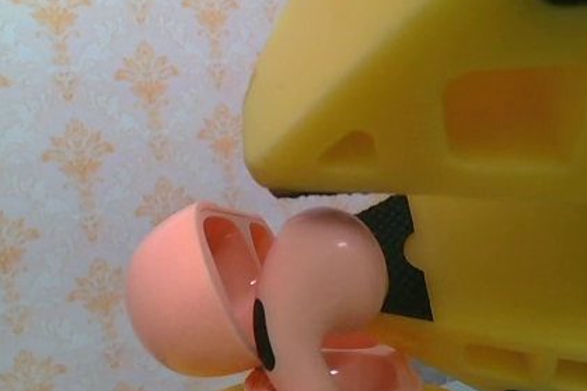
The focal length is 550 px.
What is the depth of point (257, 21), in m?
0.57
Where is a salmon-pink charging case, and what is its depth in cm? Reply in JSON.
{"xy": [192, 273], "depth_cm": 5.7}
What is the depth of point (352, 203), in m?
0.68
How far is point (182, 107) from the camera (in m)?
0.53
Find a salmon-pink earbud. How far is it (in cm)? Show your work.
Position in the image: (324, 273)
Opposite edges: (272, 385), (355, 217)
Size in pixels = √((355 - 272)² + (385 - 217)²) = 187 px
True size ≈ 2.1 cm
Depth = focal length · true size / size in pixels = 550 · 2.1 / 187 = 6.2 cm
